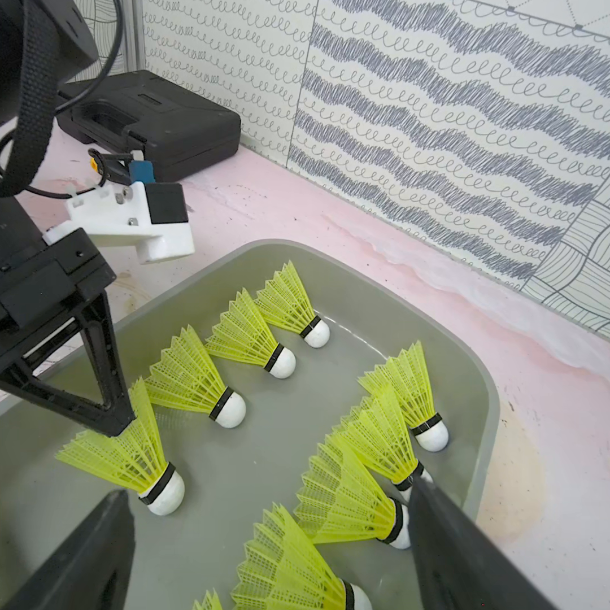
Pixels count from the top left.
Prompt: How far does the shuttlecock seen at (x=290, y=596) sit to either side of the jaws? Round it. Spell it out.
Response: right by one centimetre

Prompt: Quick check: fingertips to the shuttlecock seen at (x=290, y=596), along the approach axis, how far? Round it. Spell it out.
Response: five centimetres

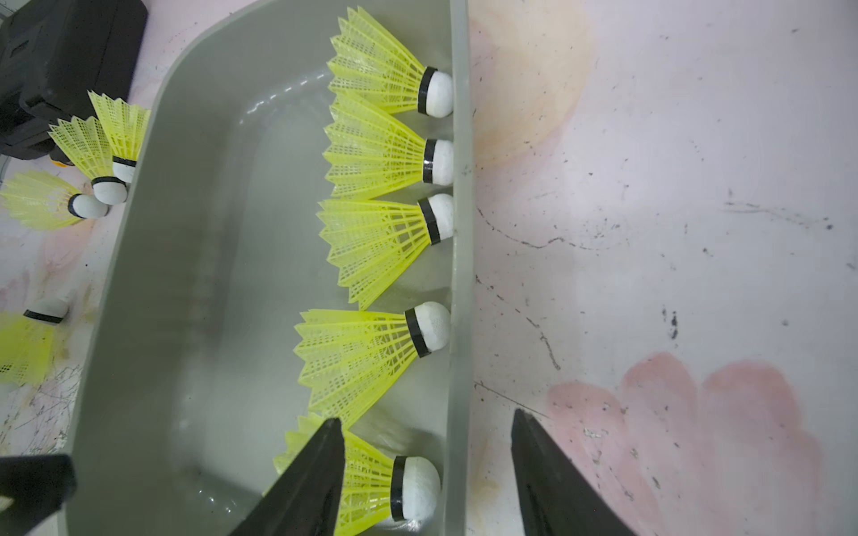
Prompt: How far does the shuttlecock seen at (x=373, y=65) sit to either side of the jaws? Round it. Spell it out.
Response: left by three centimetres

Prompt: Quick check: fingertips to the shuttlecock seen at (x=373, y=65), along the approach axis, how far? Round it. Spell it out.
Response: fifteen centimetres

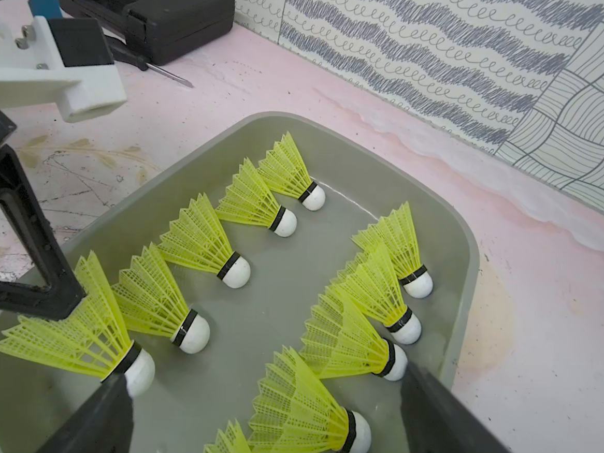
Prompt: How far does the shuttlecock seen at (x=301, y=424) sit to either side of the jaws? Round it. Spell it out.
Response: right by two centimetres

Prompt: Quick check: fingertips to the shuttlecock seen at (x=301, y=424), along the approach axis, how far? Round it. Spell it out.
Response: seven centimetres

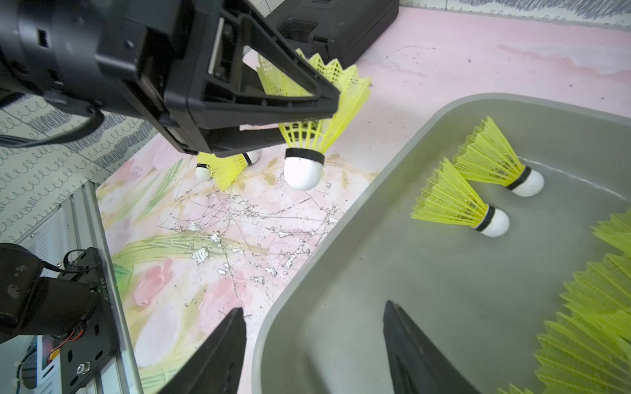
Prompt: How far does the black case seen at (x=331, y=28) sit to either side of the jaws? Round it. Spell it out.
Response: right by three centimetres

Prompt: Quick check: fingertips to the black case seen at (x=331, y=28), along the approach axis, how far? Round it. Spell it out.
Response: thirty-nine centimetres

